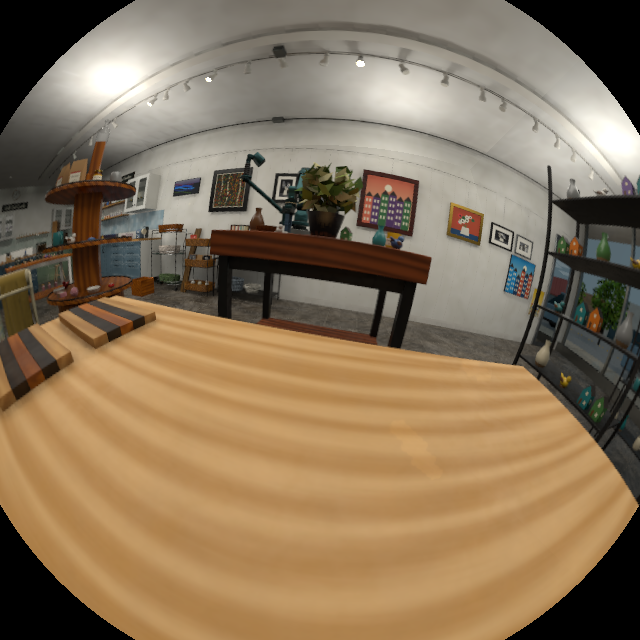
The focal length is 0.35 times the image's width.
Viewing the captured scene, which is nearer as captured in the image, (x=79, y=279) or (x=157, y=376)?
(x=157, y=376)

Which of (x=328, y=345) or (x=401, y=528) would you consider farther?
(x=328, y=345)

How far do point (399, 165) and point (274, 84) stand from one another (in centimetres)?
207.1

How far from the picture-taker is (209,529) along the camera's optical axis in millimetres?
84

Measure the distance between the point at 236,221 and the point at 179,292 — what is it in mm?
1491

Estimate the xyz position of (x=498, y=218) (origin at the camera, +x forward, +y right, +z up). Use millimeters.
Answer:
(2520, 2891, 1644)

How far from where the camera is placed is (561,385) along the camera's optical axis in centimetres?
55.0

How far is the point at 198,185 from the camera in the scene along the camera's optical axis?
298.1cm

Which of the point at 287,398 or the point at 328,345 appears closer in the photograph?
the point at 287,398

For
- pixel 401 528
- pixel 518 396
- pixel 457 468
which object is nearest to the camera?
pixel 401 528

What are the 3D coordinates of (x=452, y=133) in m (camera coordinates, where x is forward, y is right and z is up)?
(1.973, 1.893, 2.664)

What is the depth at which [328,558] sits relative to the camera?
0.260ft

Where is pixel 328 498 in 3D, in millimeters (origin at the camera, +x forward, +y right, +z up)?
(125, 6, -129)

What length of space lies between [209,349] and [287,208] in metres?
1.00

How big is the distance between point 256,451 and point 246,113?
158.82 inches

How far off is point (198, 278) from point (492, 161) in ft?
18.14

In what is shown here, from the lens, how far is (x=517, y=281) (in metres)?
2.75

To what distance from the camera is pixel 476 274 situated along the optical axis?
2886 millimetres

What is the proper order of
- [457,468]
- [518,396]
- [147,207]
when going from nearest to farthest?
[457,468] < [518,396] < [147,207]

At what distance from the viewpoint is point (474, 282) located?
2931 millimetres

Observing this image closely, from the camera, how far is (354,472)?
14.9cm

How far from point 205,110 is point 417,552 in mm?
4208

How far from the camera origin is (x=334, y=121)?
2439mm
